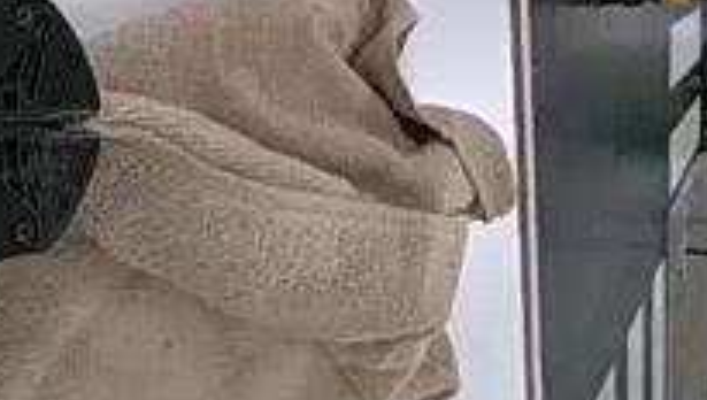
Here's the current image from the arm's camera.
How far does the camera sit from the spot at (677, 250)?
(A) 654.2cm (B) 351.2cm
A
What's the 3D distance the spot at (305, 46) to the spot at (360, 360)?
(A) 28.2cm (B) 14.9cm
B
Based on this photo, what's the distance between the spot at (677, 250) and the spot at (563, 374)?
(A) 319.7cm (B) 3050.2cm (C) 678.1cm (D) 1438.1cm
A
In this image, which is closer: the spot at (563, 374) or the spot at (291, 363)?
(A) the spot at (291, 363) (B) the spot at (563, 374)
A
